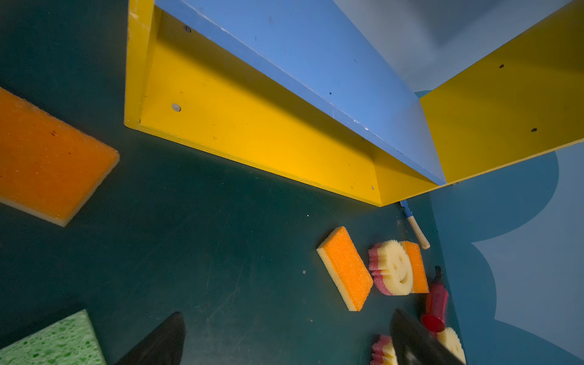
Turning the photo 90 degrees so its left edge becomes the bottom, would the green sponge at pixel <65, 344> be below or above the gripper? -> below
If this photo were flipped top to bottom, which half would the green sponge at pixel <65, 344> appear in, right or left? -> left
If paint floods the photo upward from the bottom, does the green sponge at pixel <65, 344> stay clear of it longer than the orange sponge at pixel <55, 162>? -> no
